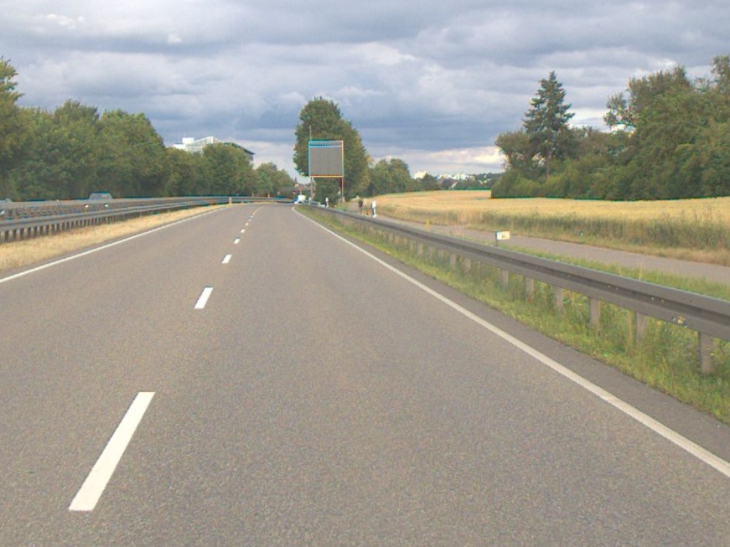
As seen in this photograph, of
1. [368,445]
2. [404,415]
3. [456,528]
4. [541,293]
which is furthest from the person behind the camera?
[541,293]

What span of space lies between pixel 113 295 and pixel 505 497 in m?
14.2

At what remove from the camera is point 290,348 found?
45.2ft

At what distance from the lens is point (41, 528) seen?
6.39 m

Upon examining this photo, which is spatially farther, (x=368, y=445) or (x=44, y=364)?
(x=44, y=364)

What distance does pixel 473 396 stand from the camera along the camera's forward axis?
34.7ft

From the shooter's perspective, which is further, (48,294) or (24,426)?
(48,294)

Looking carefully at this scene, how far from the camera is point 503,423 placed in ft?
30.3

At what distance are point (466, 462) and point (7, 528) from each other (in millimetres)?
2800

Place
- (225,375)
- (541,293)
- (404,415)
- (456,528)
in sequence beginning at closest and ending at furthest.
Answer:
(456,528), (404,415), (225,375), (541,293)

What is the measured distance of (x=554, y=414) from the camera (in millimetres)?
9810

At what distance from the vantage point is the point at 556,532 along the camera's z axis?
20.7 ft

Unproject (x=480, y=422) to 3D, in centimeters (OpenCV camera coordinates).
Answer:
(78, 96, 928)

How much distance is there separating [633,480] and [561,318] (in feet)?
31.0

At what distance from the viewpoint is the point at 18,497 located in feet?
22.5

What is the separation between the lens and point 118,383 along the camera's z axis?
36.0ft

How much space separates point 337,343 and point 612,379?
3559mm

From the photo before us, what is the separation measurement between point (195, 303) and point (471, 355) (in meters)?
6.93

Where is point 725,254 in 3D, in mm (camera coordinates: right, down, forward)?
(8963, -475, 34110)

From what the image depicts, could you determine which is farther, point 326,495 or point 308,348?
point 308,348

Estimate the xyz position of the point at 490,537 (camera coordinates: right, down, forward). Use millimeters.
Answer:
(555, 1114, 6118)

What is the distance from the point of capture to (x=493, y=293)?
20482 millimetres

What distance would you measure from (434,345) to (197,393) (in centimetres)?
402
